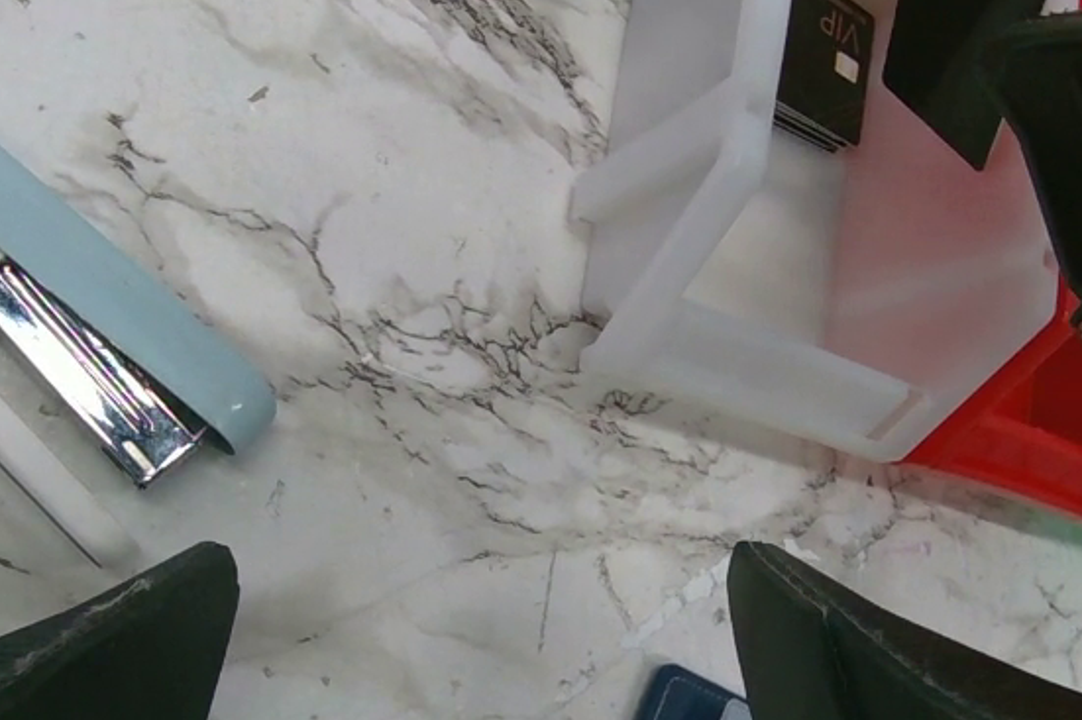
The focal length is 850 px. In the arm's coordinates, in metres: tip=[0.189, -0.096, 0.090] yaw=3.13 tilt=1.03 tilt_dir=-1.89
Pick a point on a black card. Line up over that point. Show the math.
Black card: at (827, 38)
Going straight down, the gripper lands at: (349, 552)
Error right in the image: about 0.165 m
Error up in the image: about 0.180 m
Image right, in the arm's axes = (cos(yaw), sin(yaw)) = (cos(3.13), sin(3.13)) = (-1.000, 0.012)
Image up, in the arm's axes = (-sin(yaw), cos(yaw)) = (-0.012, -1.000)
Move = error right * image right + error up * image up = 0.165 * (-1.000, 0.012) + 0.180 * (-0.012, -1.000) = (-0.167, -0.178) m
Goal = tip + move = (0.189, -0.096) + (-0.167, -0.178) = (0.022, -0.274) m
Distance to move = sqrt((-0.167)^2 + (-0.178)^2) = 0.244 m
Lined up before moving (within 0.02 m)? 0.244 >= 0.02, so no
